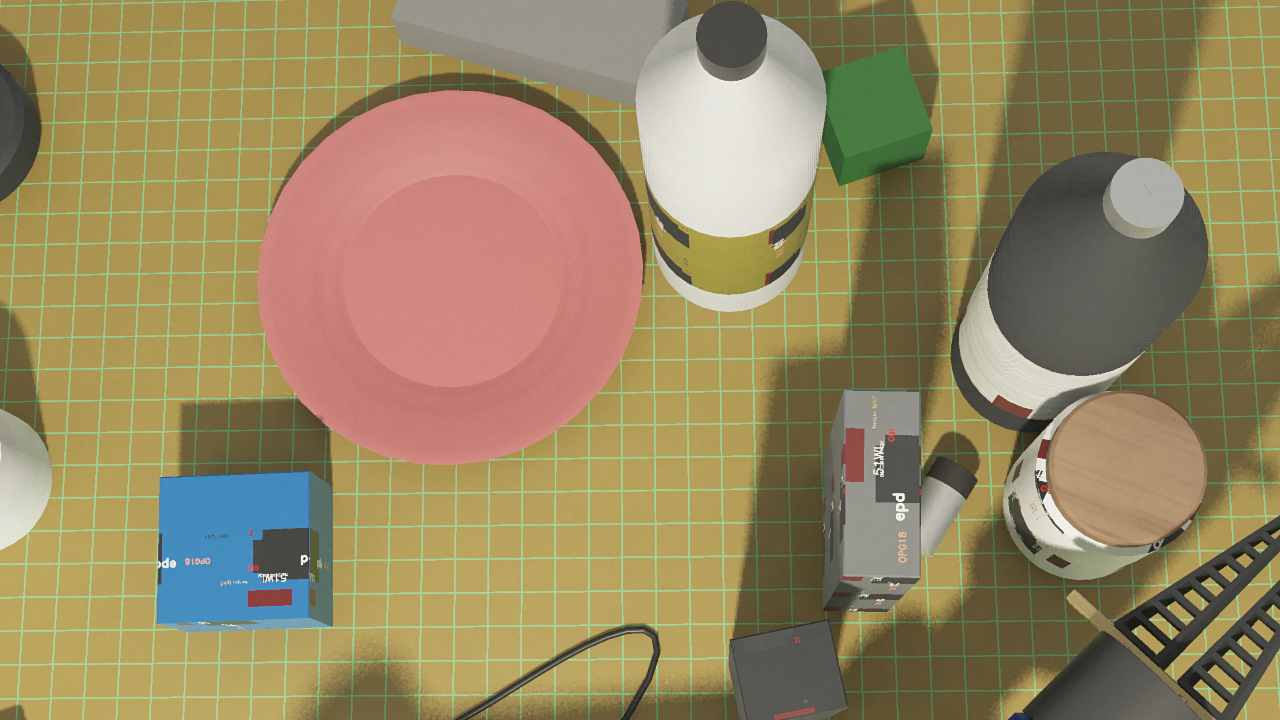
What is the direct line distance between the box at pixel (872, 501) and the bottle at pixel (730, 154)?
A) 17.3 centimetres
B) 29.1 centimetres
A) 17.3 centimetres
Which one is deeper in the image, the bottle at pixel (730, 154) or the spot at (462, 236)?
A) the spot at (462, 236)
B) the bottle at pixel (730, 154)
A) the spot at (462, 236)
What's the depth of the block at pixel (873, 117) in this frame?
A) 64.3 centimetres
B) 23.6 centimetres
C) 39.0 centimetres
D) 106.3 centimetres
D) 106.3 centimetres
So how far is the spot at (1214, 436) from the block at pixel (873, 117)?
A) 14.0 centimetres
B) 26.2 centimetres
B) 26.2 centimetres
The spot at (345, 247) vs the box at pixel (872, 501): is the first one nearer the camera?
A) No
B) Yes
A) No
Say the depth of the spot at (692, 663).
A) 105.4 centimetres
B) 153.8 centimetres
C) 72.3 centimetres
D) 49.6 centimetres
A) 105.4 centimetres
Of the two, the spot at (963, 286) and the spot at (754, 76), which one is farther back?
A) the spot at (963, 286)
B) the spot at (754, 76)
A) the spot at (963, 286)
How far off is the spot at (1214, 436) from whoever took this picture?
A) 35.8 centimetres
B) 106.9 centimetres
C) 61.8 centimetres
B) 106.9 centimetres
